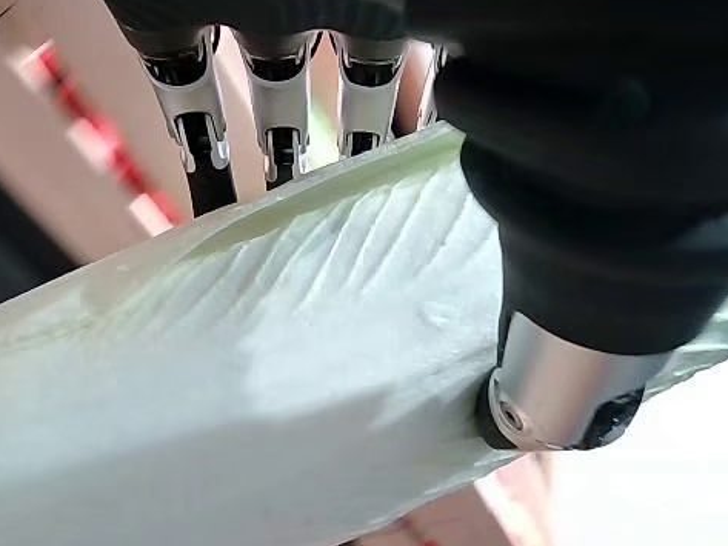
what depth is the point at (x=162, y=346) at 9.7 cm
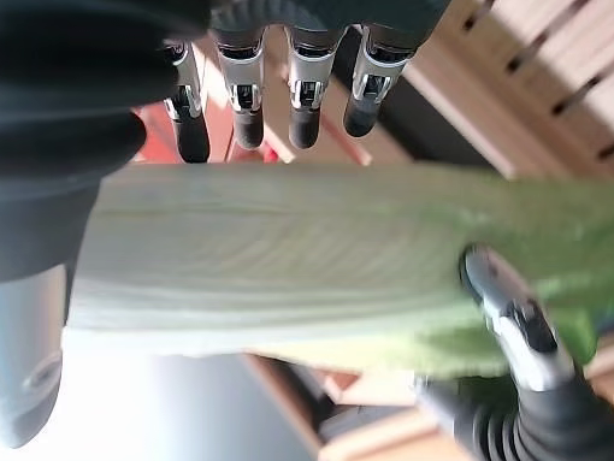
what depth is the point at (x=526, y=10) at 47.6 cm
